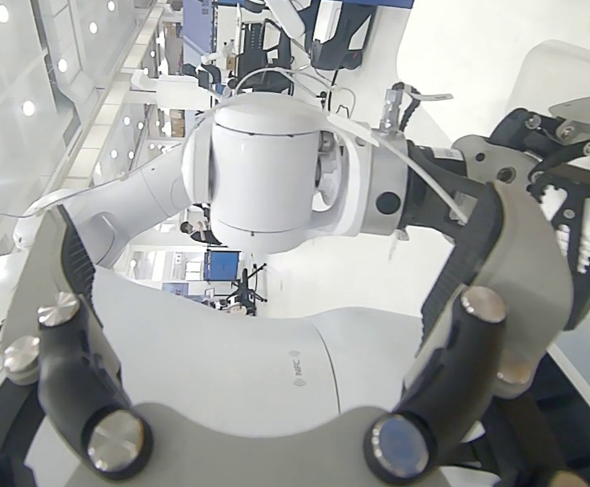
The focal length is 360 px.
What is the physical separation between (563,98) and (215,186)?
13.91 inches

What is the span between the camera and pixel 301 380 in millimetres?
421

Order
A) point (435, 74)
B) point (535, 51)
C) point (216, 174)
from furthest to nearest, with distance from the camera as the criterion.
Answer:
1. point (435, 74)
2. point (535, 51)
3. point (216, 174)

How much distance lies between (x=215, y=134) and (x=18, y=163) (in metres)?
4.806

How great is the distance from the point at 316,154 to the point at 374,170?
40 mm

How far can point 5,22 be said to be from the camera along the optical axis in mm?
3204

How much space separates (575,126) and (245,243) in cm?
22.4

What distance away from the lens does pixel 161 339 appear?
39.5 centimetres

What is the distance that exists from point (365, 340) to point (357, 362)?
0.032 meters

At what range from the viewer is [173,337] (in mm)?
402

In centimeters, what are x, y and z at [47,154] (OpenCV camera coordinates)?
(-314.1, -113.5, 416.8)

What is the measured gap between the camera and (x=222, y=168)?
0.234m

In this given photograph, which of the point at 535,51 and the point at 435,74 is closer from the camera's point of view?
the point at 535,51

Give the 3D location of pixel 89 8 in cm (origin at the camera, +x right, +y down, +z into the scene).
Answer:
(-294.5, -333.9, 433.9)

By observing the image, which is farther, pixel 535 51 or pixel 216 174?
pixel 535 51

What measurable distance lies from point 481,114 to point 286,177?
0.346m

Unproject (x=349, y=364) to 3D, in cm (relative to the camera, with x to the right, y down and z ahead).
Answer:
(5.8, 12.8, 43.7)

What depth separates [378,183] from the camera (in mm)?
229

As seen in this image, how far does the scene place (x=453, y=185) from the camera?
8.56 inches

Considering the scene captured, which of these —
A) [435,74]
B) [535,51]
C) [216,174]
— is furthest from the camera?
[435,74]

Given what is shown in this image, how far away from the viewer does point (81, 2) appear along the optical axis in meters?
4.189

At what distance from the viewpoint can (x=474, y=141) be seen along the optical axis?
0.246 metres
